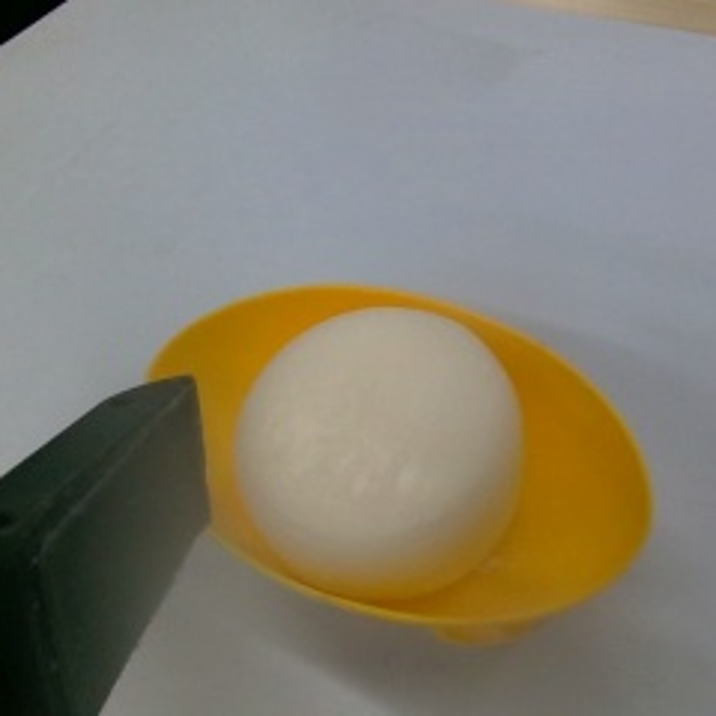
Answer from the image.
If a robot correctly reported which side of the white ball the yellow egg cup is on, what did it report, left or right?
Right
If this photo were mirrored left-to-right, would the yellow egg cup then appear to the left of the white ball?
Yes
